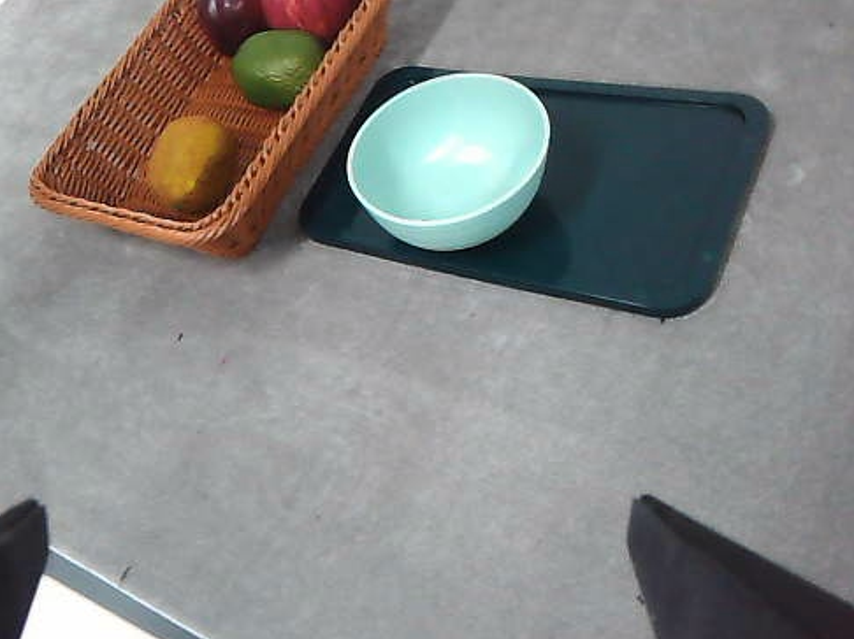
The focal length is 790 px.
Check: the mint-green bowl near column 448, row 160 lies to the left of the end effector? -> no
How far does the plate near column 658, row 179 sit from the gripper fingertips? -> 41.6 cm
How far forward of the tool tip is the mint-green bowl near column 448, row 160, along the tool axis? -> 42.3 cm
